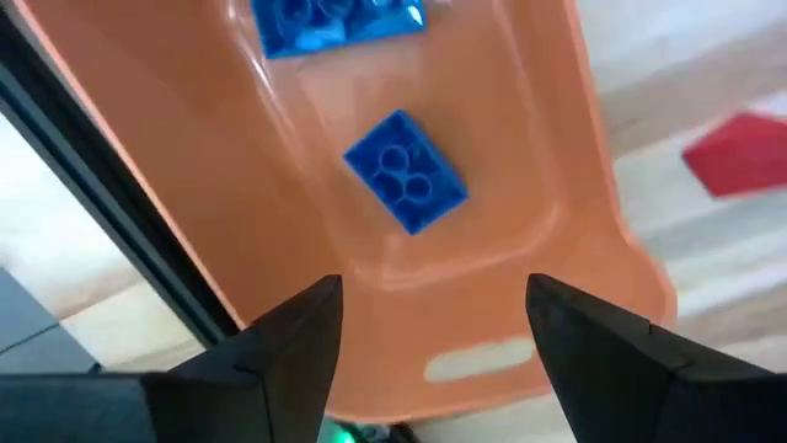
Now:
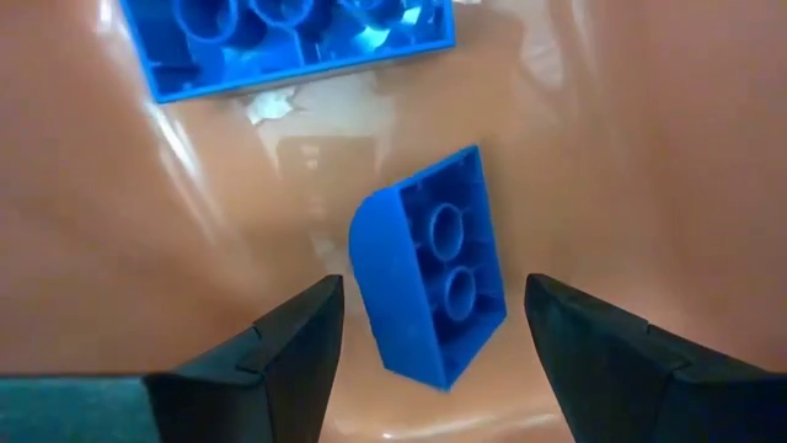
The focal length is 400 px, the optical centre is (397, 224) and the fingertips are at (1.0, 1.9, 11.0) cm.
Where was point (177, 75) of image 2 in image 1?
[276, 43]
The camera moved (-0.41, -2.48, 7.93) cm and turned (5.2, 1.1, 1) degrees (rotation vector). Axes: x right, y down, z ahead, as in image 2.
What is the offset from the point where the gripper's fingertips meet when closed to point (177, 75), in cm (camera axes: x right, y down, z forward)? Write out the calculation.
Match in image 1: (276, 43)
Lens distortion: small
With the camera's turn undone = (276, 43) rotated by (-5.2, -1.1, -1) degrees = (269, 86)
Parallax in x = 269 - 177 = 92 px
Pixels from centre = 269 - 397 = -128 px
Depth = (focal length * move right - pixels from centre * move ahead) / parallax = (400 * (-0.41) - (-128) * 7.93) / 92 = (-164 - (-1015.04)) / 92 = 851.04 / 92 = 9.3 cm
Right of the camera = (x - centre x) * depth / focal length = (177 - 397) * 9.3 / 400 = -5.1 cm
Down from the camera = (y - centre y) * depth / focal length = (75 - 224) * 9.3 / 400 = -3.5 cm
Offset = (right, down, depth) - fingertips = (-5.1, -3.5, 9.3) - (1.0, 1.9, 11.0) = (-6.1, -5.4, -1.7) cm
Between the fingers? no
